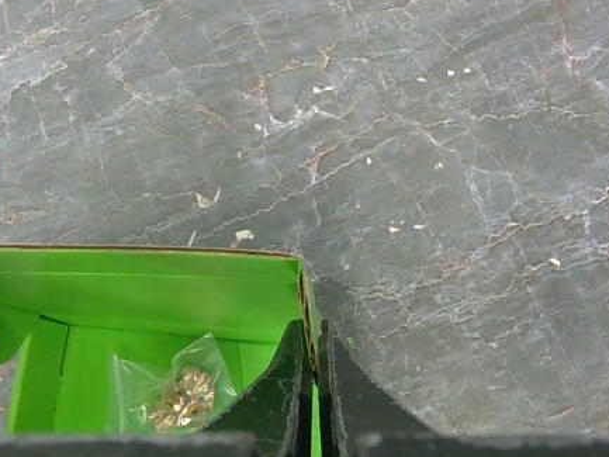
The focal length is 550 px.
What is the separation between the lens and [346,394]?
9.4cm

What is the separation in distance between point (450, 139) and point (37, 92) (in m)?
0.200

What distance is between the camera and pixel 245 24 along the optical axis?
0.272 meters

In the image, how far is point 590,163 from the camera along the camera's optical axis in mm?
228

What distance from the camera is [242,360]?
0.213 m

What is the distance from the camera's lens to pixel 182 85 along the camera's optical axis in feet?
0.877

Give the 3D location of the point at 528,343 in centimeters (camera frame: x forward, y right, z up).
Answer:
(21.0, 8.8, -4.5)

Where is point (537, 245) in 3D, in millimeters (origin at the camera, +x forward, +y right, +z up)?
(221, 96, -7)

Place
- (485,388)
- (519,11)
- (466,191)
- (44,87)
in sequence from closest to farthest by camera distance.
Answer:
(485,388) < (466,191) < (519,11) < (44,87)

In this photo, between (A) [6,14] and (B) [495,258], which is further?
(A) [6,14]

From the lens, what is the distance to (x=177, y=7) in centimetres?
28.1

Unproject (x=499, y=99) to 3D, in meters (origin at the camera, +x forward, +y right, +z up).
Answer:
(0.243, 0.086, 0.057)

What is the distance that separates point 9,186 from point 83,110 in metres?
0.050

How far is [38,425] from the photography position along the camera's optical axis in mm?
202

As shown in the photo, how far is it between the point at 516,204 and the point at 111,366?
0.176 meters

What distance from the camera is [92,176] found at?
26.0cm

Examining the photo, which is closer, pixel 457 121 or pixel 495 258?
pixel 495 258

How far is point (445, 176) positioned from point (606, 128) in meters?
0.072

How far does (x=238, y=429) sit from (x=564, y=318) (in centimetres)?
17.3

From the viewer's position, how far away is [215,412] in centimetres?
20.5

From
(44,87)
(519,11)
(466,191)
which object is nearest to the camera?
(466,191)

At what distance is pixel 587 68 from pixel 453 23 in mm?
62
